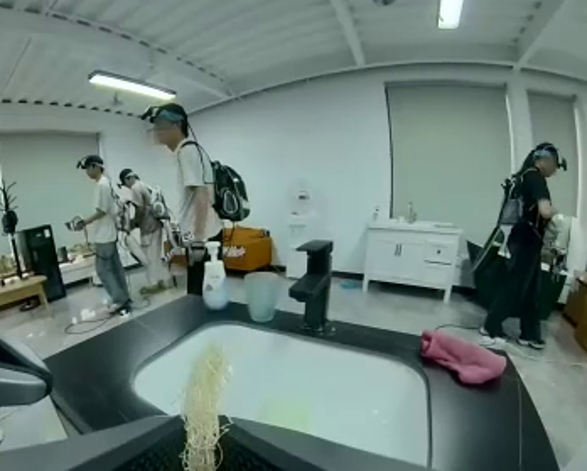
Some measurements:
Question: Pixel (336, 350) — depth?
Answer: 0.47 m.

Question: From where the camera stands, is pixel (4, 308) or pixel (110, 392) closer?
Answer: Pixel (110, 392).

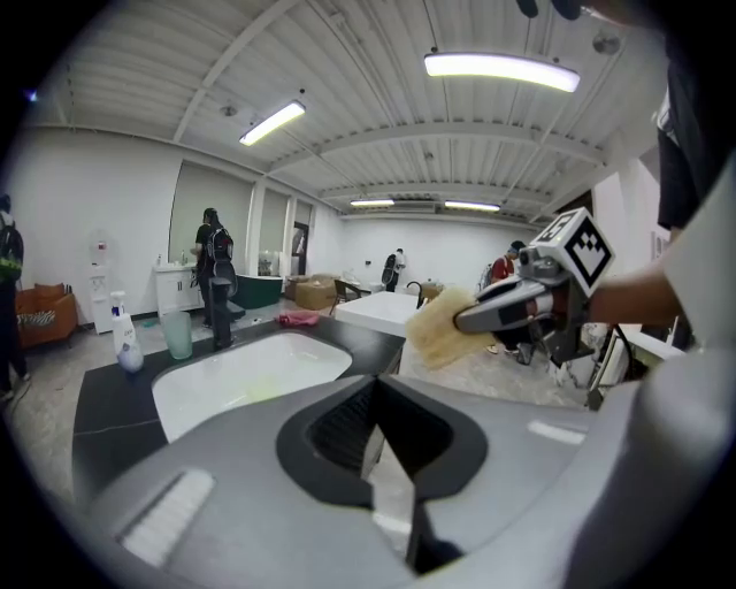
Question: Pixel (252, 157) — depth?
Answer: 2.42 m.

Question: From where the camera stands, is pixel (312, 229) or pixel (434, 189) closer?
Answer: Pixel (434, 189).

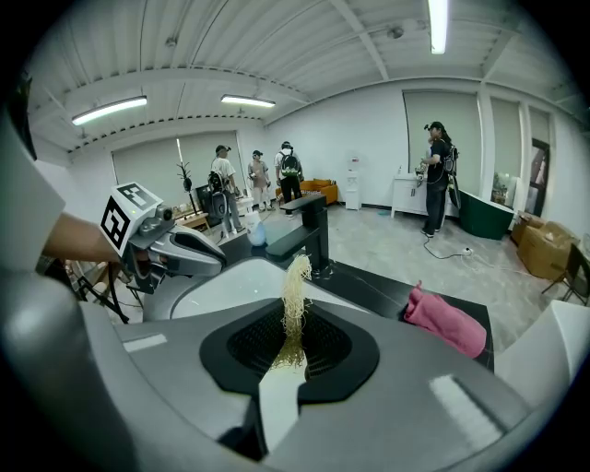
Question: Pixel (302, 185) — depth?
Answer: 3.55 m.

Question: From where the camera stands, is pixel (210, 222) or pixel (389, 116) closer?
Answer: Pixel (389, 116).

